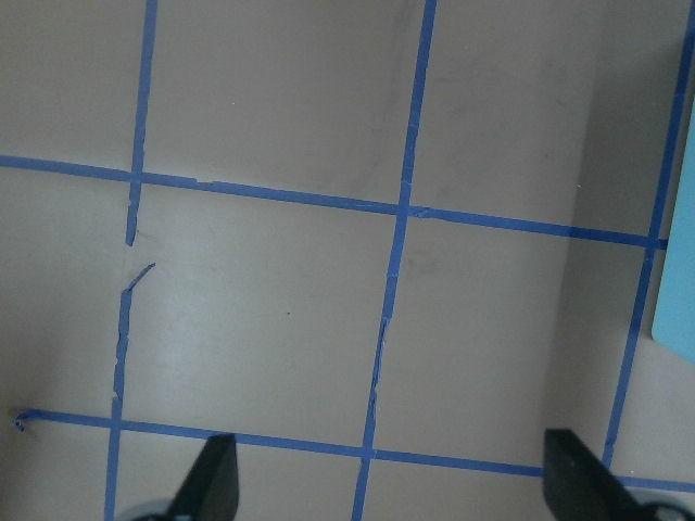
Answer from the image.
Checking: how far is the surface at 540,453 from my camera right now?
Roughly 19.6in
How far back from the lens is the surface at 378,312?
Roughly 18.8in
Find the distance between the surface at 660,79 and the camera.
Roughly 18.0in
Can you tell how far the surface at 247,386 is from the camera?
Roughly 19.1in
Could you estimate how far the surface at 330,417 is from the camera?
Roughly 19.3in
